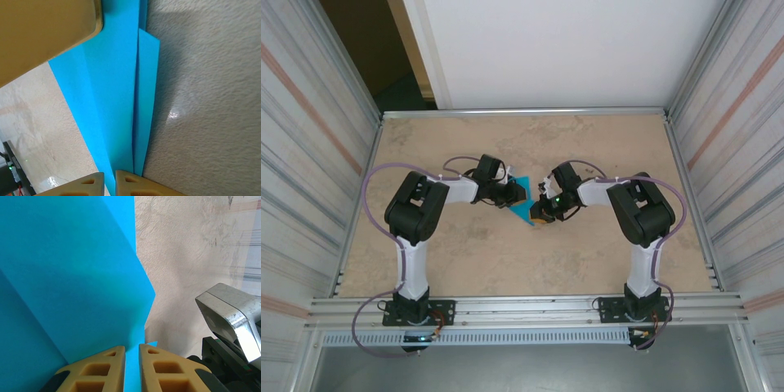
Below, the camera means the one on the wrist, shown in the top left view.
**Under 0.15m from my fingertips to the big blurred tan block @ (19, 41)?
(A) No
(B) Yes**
(B)

